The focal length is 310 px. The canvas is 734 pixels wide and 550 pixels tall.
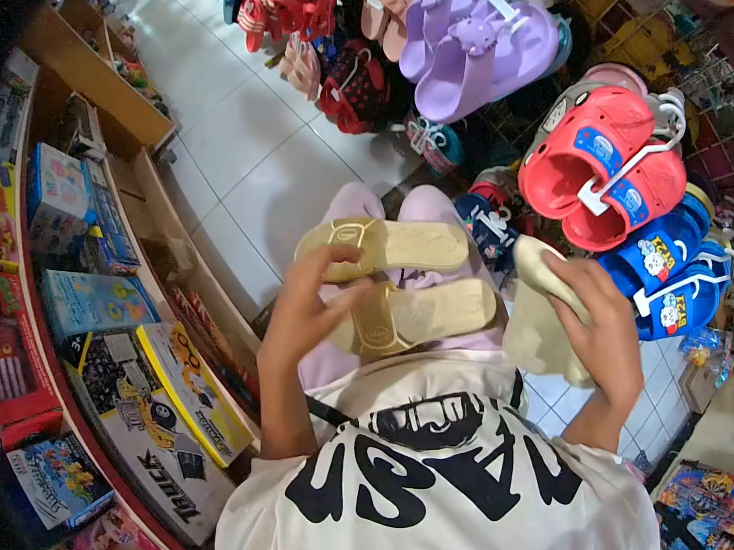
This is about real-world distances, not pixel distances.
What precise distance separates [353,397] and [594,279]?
321 mm

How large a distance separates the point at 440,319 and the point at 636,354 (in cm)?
25.5

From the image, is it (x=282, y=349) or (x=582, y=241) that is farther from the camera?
(x=582, y=241)

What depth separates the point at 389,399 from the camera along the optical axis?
1.157 feet

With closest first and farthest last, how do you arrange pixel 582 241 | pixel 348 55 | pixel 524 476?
pixel 524 476, pixel 582 241, pixel 348 55

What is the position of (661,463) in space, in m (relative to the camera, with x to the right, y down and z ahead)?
(1.564, 1.070, 0.833)

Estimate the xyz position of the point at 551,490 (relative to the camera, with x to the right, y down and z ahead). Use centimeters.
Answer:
(13.0, 16.4, 15.6)

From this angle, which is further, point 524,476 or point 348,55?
point 348,55

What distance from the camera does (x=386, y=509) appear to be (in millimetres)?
169

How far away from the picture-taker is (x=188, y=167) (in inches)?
40.75

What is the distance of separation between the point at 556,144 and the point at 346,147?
0.844 meters

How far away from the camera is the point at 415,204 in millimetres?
487

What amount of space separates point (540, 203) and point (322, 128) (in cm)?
89.6

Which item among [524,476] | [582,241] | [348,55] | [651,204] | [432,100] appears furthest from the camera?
[348,55]

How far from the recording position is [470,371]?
38.6cm

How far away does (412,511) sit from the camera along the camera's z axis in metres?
0.164

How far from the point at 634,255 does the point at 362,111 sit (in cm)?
67.8

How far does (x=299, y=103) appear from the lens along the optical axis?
0.998 metres

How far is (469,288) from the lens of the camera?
0.406 m

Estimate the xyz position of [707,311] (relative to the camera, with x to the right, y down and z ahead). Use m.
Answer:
(0.463, 0.049, 0.218)

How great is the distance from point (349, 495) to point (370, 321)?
0.219m

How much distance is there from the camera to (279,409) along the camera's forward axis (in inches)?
11.34

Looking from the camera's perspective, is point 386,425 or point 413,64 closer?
point 386,425
